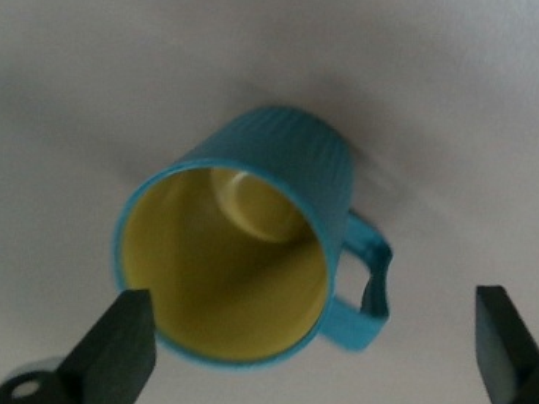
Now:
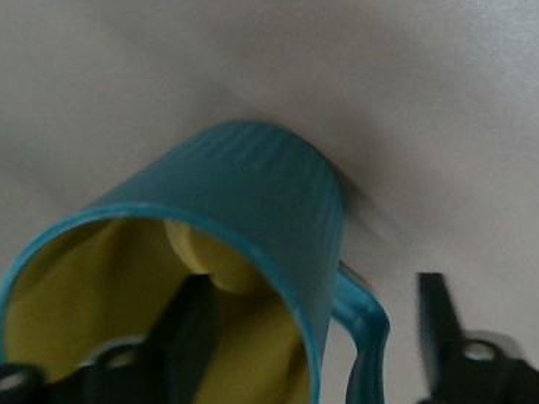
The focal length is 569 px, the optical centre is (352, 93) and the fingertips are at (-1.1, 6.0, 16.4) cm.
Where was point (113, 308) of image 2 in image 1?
[187, 248]
